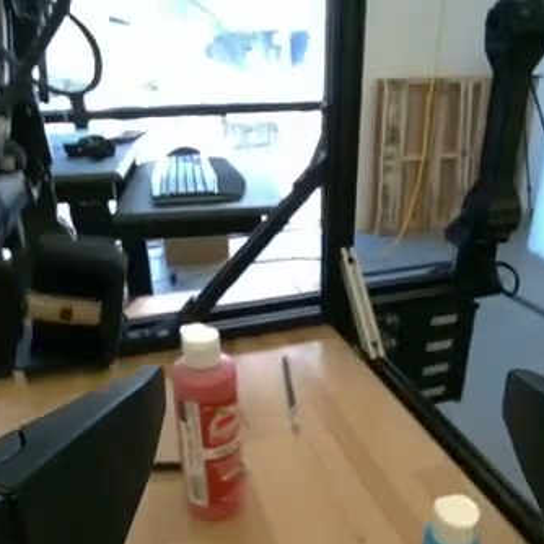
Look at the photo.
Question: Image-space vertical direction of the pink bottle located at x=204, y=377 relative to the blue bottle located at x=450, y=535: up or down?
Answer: Up.

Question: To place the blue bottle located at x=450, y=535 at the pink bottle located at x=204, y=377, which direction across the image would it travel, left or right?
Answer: Left.

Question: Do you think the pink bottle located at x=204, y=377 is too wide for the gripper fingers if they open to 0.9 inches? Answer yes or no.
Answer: Yes.

